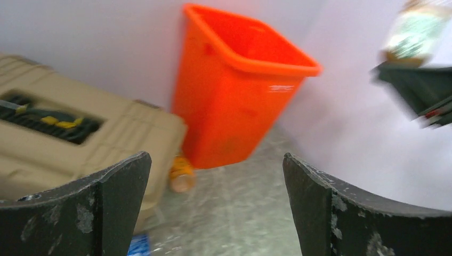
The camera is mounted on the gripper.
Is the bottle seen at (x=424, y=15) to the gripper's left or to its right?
right
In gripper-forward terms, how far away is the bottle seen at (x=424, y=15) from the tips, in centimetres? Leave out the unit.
20
